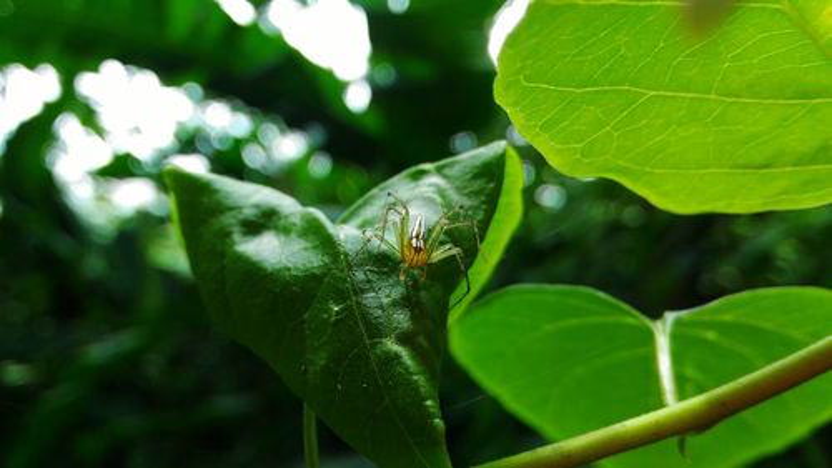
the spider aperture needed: 0.015 m
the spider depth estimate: 0.238 m
